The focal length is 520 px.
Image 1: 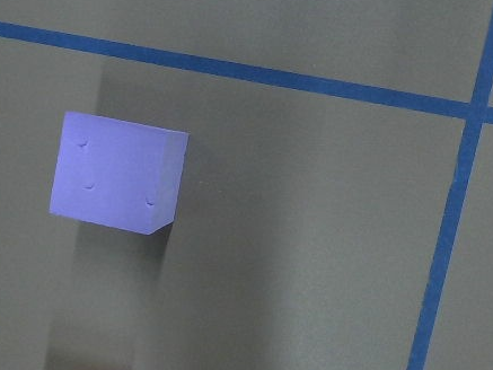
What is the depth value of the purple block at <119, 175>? 0.292 metres
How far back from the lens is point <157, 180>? 0.290 metres
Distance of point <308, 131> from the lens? 0.339 metres
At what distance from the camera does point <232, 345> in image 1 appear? 0.354 metres
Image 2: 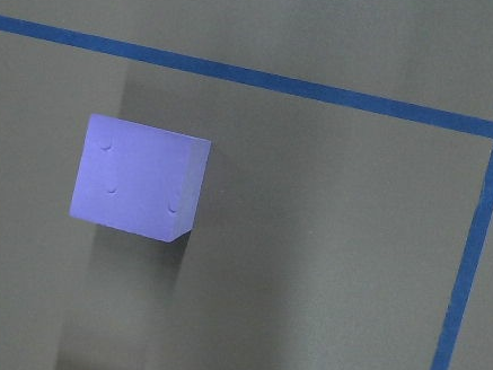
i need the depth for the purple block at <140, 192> 0.289 metres
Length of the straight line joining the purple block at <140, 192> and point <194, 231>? 0.070 metres
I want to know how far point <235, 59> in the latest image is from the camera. 0.340 metres
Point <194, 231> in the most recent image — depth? 0.348 metres
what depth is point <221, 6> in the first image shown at 0.339 metres
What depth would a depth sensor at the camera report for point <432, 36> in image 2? 0.326 metres
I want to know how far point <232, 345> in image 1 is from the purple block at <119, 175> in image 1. 0.144 metres
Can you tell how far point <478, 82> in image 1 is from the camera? 0.327 metres
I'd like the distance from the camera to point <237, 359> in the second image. 0.349 metres
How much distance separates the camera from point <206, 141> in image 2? 0.331 metres
